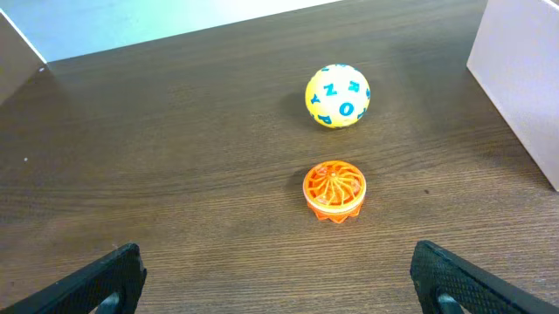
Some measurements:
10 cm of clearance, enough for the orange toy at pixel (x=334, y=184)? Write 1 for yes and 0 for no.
1
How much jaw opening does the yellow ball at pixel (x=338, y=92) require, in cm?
about 6.2 cm
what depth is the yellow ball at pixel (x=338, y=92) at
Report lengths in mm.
about 266 mm
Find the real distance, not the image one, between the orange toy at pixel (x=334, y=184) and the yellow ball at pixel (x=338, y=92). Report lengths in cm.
about 9.1 cm
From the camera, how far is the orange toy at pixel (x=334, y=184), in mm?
about 230 mm
